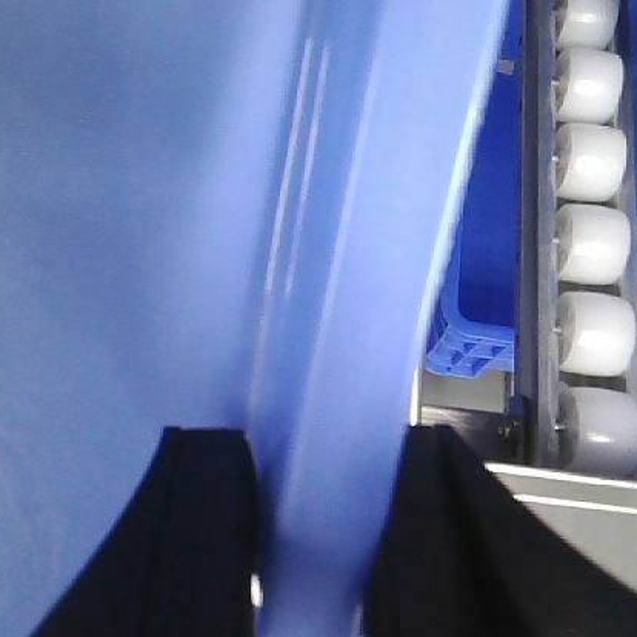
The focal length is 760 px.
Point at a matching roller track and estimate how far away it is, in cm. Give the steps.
Pixel: (594, 250)
Opposite edges: (521, 207), (634, 199)
Size in pixels = √((634 − 521)² + (207 − 199)²) = 113 px
Real size ≈ 4.0 cm
Distance from the camera = focal length × real size ÷ size in pixels = 760 × 4.0 ÷ 113 = 26.9 cm
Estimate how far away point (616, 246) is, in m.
0.271
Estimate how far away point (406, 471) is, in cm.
9.6
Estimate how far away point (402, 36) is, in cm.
8.6
